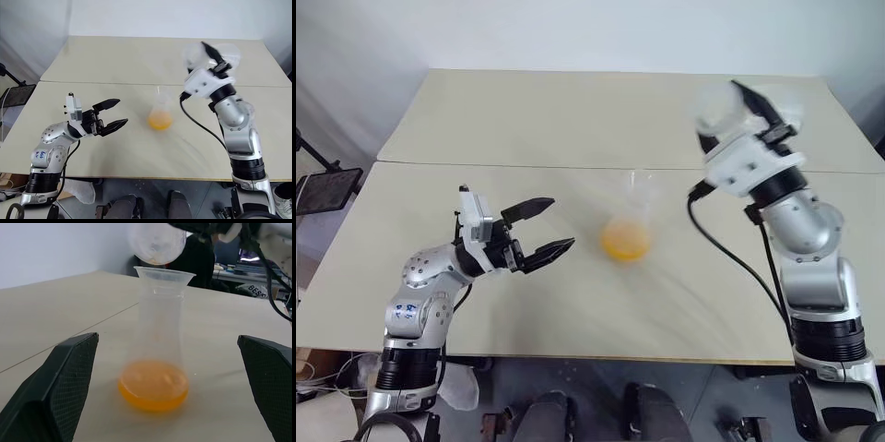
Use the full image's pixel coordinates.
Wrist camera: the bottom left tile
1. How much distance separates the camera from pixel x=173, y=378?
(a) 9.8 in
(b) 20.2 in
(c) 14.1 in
a
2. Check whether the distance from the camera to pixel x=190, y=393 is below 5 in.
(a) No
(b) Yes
a
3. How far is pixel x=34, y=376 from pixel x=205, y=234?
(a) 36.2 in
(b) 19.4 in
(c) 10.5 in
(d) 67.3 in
c
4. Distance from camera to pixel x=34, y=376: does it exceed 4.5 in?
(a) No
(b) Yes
a
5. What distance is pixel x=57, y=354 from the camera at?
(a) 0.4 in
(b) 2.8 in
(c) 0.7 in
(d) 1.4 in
b
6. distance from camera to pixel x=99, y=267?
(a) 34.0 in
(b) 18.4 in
a
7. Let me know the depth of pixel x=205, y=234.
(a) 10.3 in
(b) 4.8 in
a
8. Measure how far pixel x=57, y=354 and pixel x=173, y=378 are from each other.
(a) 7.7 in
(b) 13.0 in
a
